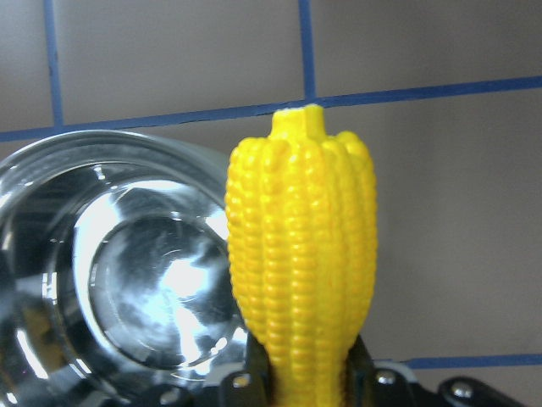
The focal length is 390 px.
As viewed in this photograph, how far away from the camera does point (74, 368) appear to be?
10.64 inches

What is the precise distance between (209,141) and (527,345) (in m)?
0.329

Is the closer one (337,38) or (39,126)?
(337,38)

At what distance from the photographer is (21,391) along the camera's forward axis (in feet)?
0.793

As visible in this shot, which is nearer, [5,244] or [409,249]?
[5,244]

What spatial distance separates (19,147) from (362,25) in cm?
35.1

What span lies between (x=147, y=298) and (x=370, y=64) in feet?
0.883

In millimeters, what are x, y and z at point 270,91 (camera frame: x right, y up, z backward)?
(-1, 103, -355)

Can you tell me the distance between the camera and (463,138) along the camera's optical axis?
0.335 meters

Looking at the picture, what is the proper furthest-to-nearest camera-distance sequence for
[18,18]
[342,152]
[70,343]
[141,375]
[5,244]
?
[18,18], [141,375], [70,343], [5,244], [342,152]

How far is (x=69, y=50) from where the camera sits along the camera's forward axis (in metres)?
0.381

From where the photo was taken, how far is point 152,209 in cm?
28.8

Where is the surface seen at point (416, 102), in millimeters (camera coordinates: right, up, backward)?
(124, 89, -339)

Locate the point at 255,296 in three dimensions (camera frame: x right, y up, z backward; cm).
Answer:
(-0.5, -2.7, -11.5)

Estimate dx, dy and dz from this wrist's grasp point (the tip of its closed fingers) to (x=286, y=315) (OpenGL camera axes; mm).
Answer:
(-8, 26, 49)

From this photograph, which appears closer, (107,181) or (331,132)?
(107,181)

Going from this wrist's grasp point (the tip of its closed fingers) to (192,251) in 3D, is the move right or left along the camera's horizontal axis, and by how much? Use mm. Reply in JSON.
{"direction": "left", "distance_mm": 74}

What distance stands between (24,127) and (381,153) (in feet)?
1.137

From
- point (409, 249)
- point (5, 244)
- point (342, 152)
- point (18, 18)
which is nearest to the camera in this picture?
point (342, 152)

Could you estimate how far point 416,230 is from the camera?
13.48 inches

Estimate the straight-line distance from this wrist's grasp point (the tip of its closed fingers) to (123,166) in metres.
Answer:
0.162

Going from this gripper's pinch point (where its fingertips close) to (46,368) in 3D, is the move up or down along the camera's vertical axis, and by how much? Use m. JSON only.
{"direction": "down", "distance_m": 0.050}

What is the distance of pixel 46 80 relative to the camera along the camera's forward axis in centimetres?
38.5

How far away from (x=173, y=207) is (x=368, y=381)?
0.212 metres

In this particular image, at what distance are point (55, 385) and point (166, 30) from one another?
306 millimetres

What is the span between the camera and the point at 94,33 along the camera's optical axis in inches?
14.83

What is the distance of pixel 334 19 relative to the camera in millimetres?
346
